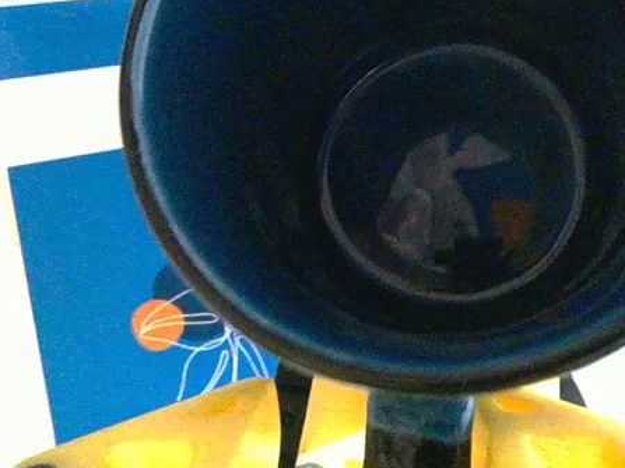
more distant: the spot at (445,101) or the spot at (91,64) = the spot at (91,64)
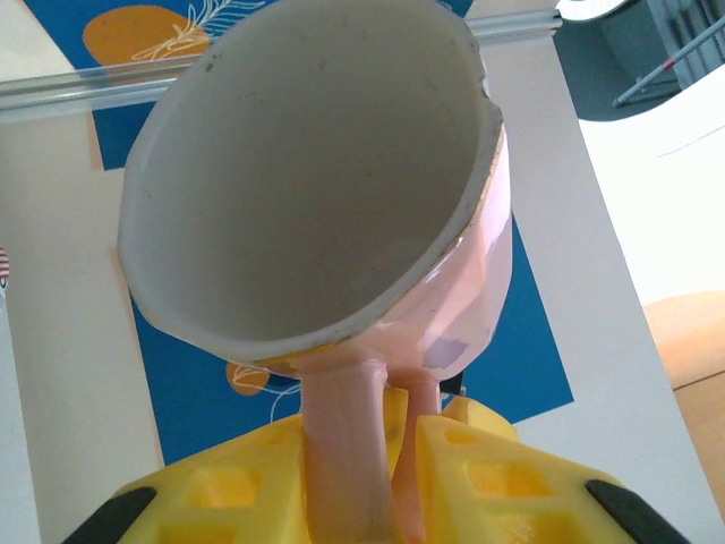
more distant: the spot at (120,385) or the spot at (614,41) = the spot at (614,41)
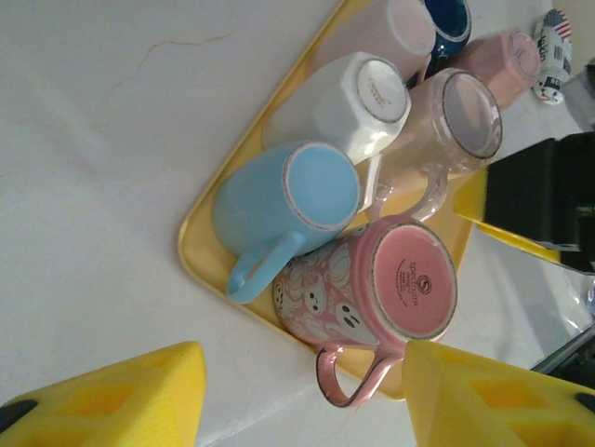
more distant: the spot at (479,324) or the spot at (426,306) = the spot at (479,324)
